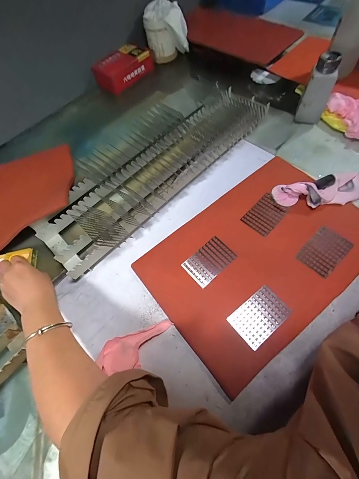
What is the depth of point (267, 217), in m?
0.427
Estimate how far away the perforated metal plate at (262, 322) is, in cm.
35.2
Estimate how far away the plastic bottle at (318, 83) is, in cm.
48.0
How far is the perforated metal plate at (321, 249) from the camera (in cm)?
38.6
